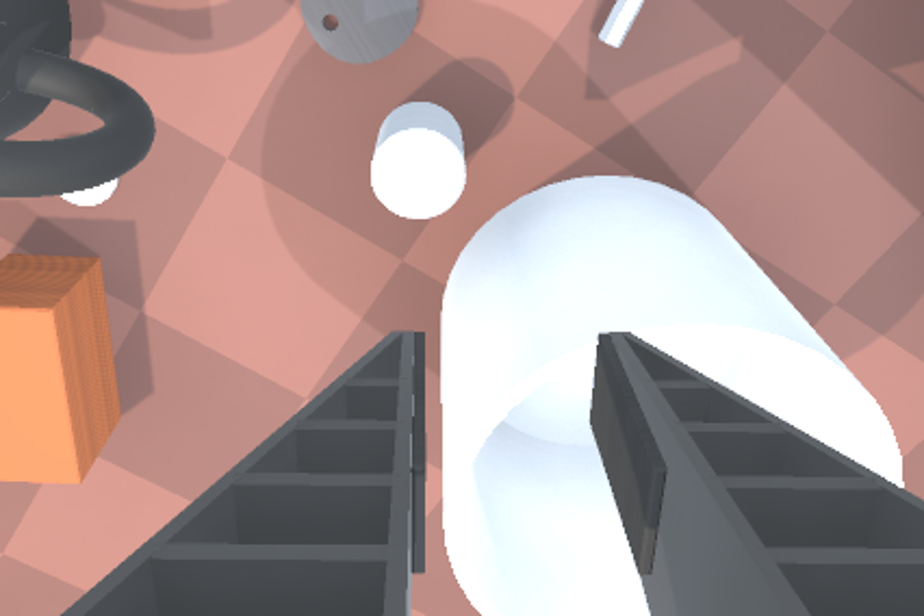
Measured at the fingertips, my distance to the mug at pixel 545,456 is 110mm.
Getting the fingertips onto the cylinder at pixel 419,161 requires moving 15mm to the left, 20mm up and 60mm forward.
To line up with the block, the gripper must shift left.
